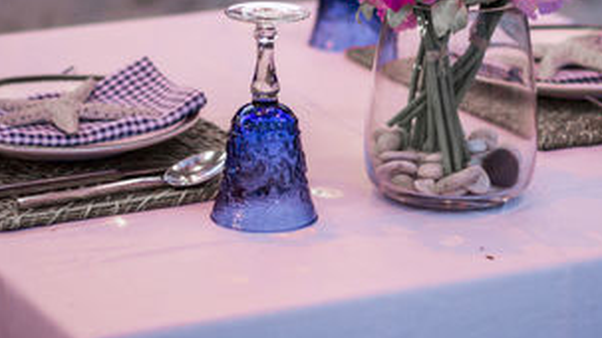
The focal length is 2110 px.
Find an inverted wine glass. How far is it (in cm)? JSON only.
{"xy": [265, 140], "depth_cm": 154.8}
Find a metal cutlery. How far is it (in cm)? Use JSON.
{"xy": [150, 179], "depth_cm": 163.0}
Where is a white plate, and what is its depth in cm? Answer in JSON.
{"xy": [56, 152], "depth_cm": 165.5}
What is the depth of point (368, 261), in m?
1.52
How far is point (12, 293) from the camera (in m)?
1.47
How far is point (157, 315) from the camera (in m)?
1.43
